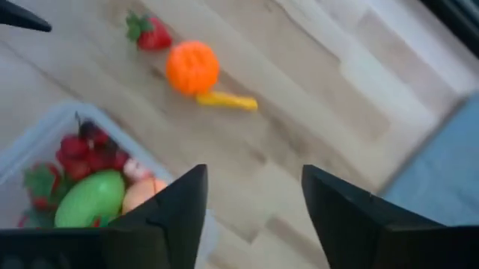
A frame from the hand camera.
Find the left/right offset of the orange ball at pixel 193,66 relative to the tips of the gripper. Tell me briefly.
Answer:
5.4 cm to the left, approximately.
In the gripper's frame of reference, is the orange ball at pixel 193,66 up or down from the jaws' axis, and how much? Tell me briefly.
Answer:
You'd move 3.4 cm up.
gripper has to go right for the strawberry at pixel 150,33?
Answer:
nope
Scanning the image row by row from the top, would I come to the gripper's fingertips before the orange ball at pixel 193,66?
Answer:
Nope.
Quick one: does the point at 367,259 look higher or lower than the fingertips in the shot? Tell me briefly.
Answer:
In the shot, the point at 367,259 appears lower than the fingertips.
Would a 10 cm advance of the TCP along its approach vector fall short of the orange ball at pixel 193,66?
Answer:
yep
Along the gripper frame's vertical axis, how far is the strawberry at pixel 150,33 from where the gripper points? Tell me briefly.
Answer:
Move 6.4 cm up.
